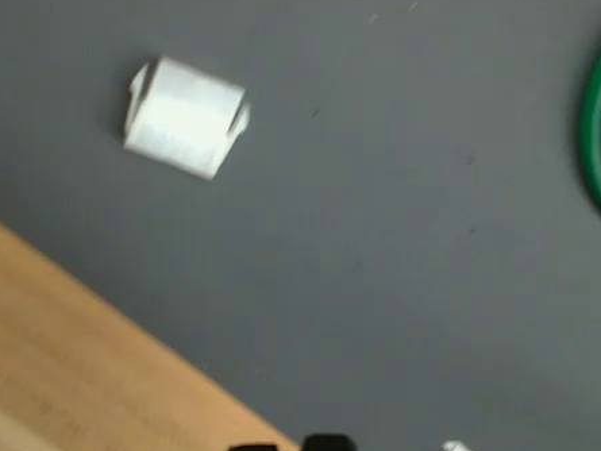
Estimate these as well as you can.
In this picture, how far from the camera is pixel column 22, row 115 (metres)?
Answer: roughly 0.208 metres
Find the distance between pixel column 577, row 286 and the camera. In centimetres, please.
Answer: roughly 25.8 centimetres
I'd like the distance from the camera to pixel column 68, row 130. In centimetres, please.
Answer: roughly 21.2 centimetres
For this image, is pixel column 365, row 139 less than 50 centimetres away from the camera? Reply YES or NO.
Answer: YES
